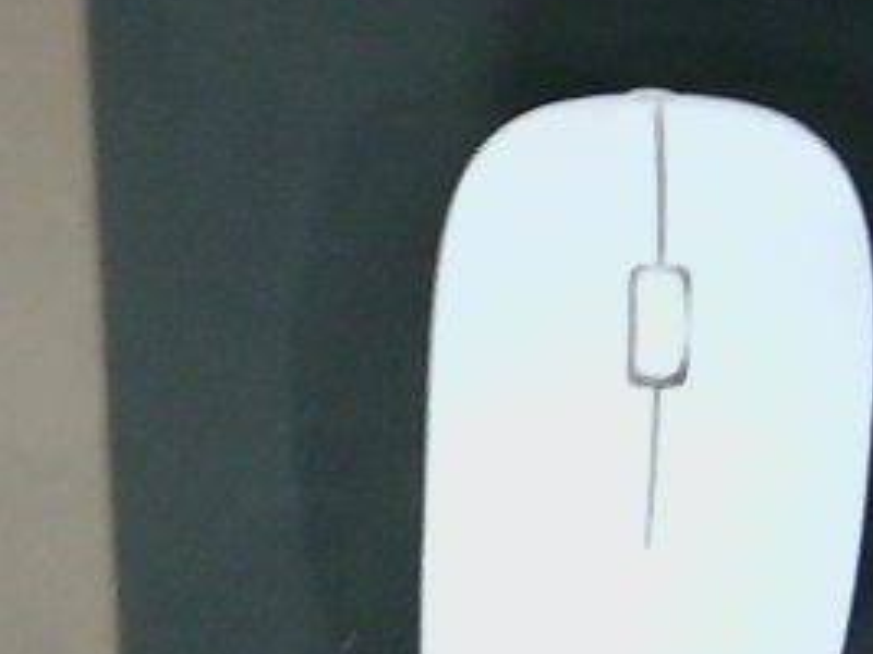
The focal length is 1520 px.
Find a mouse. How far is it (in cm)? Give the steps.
Location: (652, 309)
Opposite edges: (427, 449), (868, 468)
Span in pixels = √((868 − 427)² + (468 − 449)²) = 441 px
Real span ≈ 5.8 cm
Distance = focal length × real span / span in pixels = 1520 × 5.8 / 441 = 20.0 cm
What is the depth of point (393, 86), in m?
0.204
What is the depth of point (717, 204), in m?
0.190
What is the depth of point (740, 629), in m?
0.207
